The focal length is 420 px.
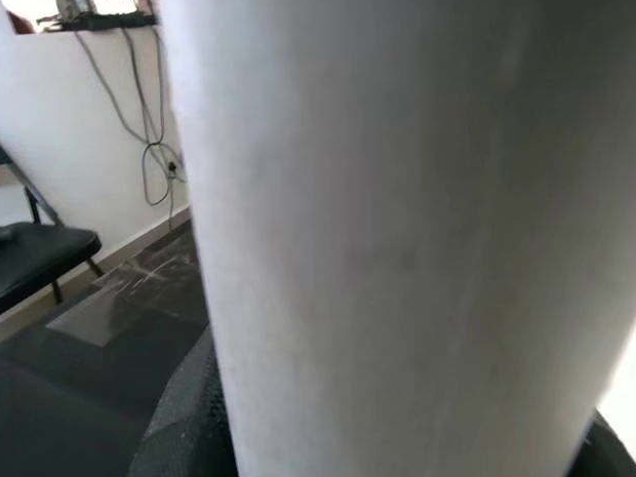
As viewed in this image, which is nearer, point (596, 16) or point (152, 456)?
point (596, 16)

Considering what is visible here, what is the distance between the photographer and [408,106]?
4.2cm

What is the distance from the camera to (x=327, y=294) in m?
0.051

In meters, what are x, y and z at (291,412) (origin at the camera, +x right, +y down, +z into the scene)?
(-0.004, 0.025, 0.059)

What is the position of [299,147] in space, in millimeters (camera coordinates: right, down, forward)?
(-2, -10, 46)

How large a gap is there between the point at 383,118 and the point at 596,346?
0.046 m

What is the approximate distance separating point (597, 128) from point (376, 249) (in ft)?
0.088

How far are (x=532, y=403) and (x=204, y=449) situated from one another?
4.8 centimetres

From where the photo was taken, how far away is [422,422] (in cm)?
5.8

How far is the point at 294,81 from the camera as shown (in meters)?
0.043

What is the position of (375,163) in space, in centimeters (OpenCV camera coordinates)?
(0.6, -0.8, 4.5)

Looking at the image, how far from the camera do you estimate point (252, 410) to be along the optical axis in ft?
0.206

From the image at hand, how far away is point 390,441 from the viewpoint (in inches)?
2.32

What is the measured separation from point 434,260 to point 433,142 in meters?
0.013

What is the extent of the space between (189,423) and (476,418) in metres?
0.043

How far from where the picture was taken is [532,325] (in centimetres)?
5.3

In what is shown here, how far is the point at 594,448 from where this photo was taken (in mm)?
65

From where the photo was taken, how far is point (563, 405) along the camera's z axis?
2.39 inches
